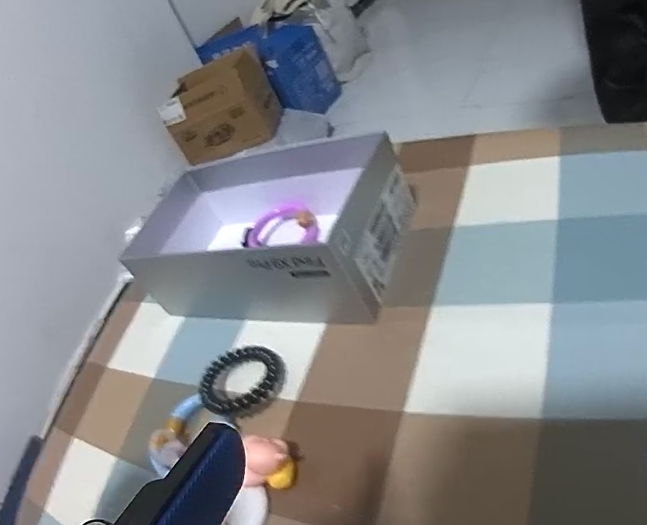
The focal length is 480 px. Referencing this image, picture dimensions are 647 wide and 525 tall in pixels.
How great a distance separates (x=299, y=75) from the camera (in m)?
1.378

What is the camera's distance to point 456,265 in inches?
10.39

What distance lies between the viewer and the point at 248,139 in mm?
1231

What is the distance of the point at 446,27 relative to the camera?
1.688 metres

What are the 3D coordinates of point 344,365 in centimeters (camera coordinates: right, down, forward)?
(1.0, 5.4, 25.2)

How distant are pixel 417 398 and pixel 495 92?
1189 millimetres

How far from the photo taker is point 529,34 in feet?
4.578

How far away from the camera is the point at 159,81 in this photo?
1.271m

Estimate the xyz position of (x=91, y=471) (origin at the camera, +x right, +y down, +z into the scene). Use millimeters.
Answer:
(-169, 136, 286)

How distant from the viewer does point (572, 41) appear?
4.119 feet

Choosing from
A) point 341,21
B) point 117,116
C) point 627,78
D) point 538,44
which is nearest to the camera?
point 627,78

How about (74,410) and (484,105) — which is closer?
(74,410)

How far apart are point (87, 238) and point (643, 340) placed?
1.192 meters

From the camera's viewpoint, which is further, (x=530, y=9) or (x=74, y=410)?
(x=530, y=9)

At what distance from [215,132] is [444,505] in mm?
1186

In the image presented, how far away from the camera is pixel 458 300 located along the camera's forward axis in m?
0.246

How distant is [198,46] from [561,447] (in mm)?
1522

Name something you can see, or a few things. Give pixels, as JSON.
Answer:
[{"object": "purple ring", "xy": [283, 226]}]
